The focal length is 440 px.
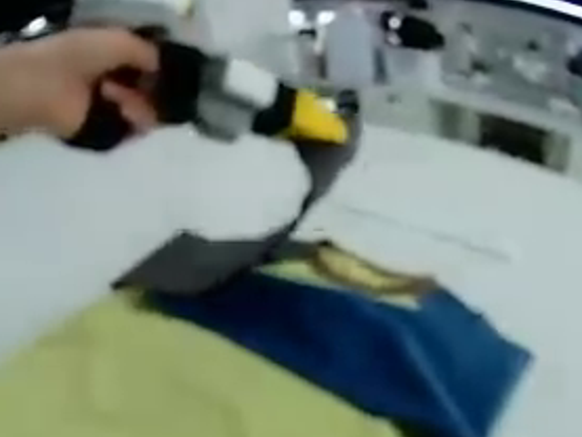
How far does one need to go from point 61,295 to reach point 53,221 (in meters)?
0.25

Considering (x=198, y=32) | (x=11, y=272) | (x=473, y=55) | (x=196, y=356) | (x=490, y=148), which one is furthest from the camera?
(x=473, y=55)

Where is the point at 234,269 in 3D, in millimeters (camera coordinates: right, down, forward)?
(-56, 51, 429)

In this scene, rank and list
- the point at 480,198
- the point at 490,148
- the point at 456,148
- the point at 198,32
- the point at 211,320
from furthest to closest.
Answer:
the point at 490,148 → the point at 198,32 → the point at 456,148 → the point at 480,198 → the point at 211,320

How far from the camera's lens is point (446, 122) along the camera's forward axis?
2.66 m

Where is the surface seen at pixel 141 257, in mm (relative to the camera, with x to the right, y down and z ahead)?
(-166, 41, 475)

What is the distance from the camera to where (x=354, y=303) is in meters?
0.37

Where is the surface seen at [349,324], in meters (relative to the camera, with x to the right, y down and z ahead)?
(0.048, 0.082, 0.347)

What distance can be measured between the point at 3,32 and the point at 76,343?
6.44 metres

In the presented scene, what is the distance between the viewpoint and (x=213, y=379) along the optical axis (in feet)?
0.95

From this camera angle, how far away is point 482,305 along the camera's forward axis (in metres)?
0.40

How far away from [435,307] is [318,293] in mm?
108

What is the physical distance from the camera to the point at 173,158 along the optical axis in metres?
0.90

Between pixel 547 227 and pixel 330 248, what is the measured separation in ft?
1.25

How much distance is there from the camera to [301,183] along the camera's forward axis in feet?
2.30

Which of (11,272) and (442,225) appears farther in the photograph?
(442,225)

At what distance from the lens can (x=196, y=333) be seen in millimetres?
340

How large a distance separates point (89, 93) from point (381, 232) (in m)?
0.39

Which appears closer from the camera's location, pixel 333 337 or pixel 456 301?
pixel 333 337

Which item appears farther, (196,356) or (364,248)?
(364,248)

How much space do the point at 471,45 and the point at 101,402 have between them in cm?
633.0

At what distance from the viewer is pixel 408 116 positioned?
2.42 meters

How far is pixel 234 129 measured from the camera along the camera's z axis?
0.26 m
